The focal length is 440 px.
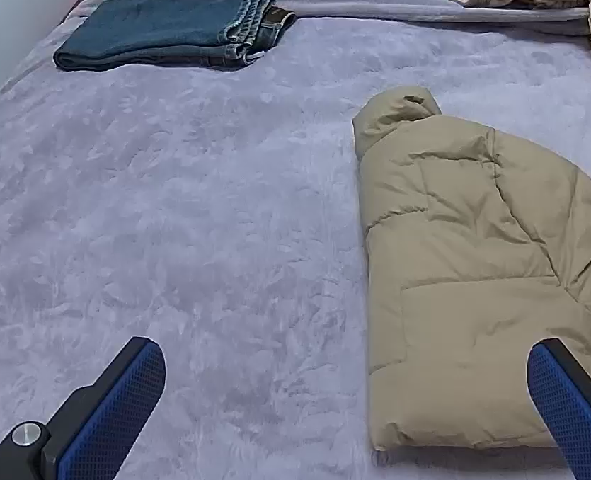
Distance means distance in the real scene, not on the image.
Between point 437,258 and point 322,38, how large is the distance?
0.483 metres

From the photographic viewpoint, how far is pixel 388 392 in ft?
0.949

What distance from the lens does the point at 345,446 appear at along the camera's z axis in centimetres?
32.8

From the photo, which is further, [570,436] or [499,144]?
[499,144]

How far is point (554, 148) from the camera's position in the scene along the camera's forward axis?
472 mm

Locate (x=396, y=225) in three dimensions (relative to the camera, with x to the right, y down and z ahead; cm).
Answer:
(8.1, -1.1, 34.2)

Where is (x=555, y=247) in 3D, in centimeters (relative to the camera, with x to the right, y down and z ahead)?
(20.2, 0.8, 29.8)

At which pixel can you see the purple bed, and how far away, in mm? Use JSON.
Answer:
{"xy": [129, 227], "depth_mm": 475}

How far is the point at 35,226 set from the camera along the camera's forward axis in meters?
0.492

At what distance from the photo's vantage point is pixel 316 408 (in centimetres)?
35.0

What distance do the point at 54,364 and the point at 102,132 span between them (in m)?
0.333

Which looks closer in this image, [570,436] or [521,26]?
[570,436]

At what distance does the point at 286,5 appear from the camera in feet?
2.327

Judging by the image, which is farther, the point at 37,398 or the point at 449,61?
the point at 449,61

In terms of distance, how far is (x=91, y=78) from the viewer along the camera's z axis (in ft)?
2.149

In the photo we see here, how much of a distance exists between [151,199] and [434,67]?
1.431 ft

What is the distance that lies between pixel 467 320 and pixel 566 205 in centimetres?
13.6

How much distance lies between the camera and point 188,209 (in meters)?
0.479

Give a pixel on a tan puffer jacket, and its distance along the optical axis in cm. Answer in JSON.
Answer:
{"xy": [503, 275], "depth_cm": 29.5}
